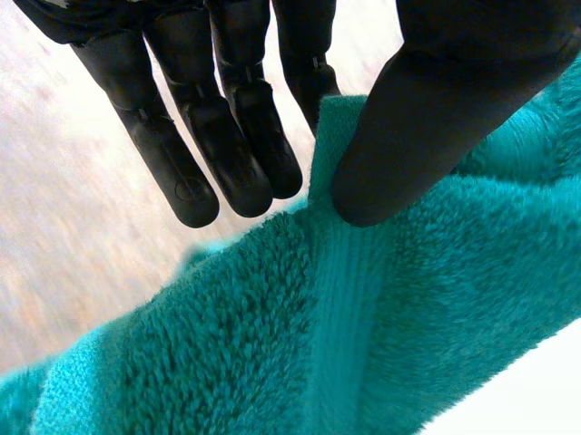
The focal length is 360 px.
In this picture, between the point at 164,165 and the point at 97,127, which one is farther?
the point at 97,127

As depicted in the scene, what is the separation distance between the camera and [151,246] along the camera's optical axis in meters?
0.571

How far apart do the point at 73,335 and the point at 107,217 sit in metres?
0.181

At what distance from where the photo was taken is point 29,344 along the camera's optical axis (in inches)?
19.22

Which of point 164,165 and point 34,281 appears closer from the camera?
point 164,165

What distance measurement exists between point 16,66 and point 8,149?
0.483 feet

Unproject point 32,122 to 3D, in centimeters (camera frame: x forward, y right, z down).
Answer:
(56.1, -41.2, -15.6)

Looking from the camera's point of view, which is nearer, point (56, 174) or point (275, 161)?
point (275, 161)

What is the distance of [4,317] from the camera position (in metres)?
0.489

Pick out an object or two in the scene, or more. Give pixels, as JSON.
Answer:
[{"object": "towel", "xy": [318, 335]}]

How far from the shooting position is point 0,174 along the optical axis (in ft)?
1.749

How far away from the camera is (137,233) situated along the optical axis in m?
0.570

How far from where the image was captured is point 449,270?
0.340ft

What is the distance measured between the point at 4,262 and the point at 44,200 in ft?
0.338

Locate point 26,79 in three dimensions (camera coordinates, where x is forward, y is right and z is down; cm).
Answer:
(57.4, -43.0, -23.0)

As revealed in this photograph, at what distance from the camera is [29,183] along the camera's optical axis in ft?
1.777

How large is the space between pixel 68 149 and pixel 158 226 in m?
0.187

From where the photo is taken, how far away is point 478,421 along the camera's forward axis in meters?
0.509
